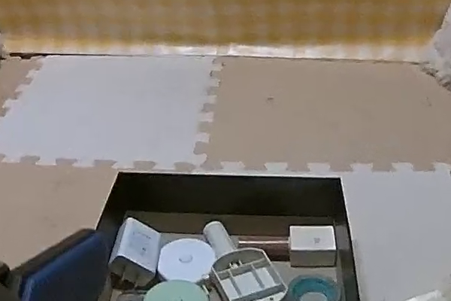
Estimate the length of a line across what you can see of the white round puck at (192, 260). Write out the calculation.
Real size ≈ 4.7 cm
Edge pixels: (158, 257), (214, 262)
Size in the image = √((214 − 158)² + (262 − 257)²) = 56 px
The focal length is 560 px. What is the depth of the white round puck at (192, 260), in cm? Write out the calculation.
Distance from the camera = focal length × real size ÷ size in the image = 560 × 4.7 ÷ 56 = 47.0 cm
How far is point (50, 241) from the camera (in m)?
0.478
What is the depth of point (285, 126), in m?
0.682
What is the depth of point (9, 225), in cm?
49.4
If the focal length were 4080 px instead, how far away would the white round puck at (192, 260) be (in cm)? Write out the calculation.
Distance from the camera = focal length × real size ÷ size in the image = 4080 × 4.7 ÷ 56 = 342.4 cm
